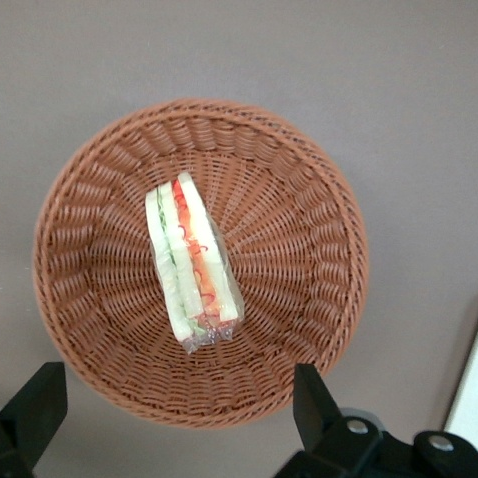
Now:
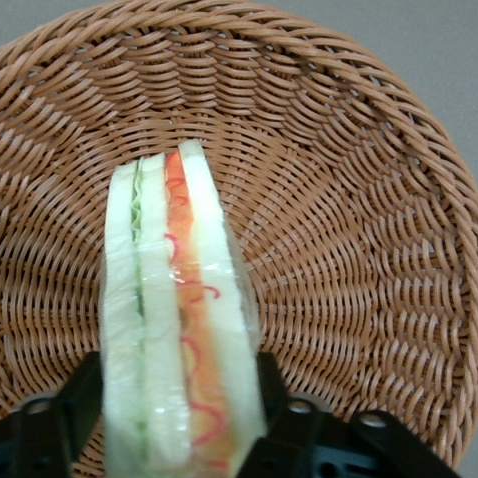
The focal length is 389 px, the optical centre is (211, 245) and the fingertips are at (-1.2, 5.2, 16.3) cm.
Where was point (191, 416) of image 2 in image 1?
[201, 298]
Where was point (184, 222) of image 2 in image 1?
[186, 218]
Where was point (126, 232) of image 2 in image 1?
[159, 227]
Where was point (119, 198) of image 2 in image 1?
[152, 211]
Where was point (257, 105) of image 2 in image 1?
[217, 143]
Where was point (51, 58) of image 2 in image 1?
[105, 148]
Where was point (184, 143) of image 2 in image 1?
[180, 174]
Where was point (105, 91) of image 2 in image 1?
[133, 154]
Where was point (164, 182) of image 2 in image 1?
[173, 198]
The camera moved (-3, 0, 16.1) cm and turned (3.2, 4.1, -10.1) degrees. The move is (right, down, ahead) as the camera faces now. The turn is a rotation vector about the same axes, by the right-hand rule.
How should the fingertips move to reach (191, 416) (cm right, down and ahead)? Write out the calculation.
Same point in image 1: (201, 298)
Lens distortion: small
Without the rotation = (201, 298) rotated by (-3.2, -4.1, 10.1) degrees = (162, 315)
Disparity in y = 315 − 416 = -101 px
Pixels from centre = 315 − 245 = 70 px
Depth = (focal length × move down − pixels from centre × move ahead) ÷ disparity = (389 × 0 − 70 × 16.1) ÷ (-101) = (0 − 1127) ÷ (-101) = -1127 ÷ (-101) = 11.2 cm
Right of the camera = (x − centre x) × depth ÷ focal length = (191 − 211) × 11.2 ÷ 389 = -0.6 cm
Down from the camera = (y − centre y) × depth ÷ focal length = (416 − 245) × 11.2 ÷ 389 = 4.9 cm
Offset = (right, down, depth) − fingertips = (-0.6, 4.9, 11.2) − (-1.2, 5.2, 16.3) = (0.6, -0.3, -5.1) cm
If I closed now, would that point be between the fingertips? no
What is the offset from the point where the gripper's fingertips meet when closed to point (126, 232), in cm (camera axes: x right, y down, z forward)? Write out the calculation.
Same point in image 1: (159, 227)
Lens distortion: small
Without the rotation = (159, 227) rotated by (-3.2, -4.1, 10.1) degrees = (133, 237)
Disparity in x = 133 − 126 = 7 px, too small to triangulate
Estimated depth ≈ 14.8 cm
Right of the camera = (x − centre x) × depth ÷ focal length = (126 − 211) × 14.8 ÷ 389 = -3.2 cm
Down from the camera = (y − centre y) × depth ÷ focal length = (232 − 245) × 14.8 ÷ 389 = -0.5 cm
Offset = (right, down, depth) − fingertips = (-3.2, -0.5, 14.8) − (-1.2, 5.2, 16.3) = (-2.0, -5.7, -1.5) cm
If I closed now, would that point be between the fingertips? no
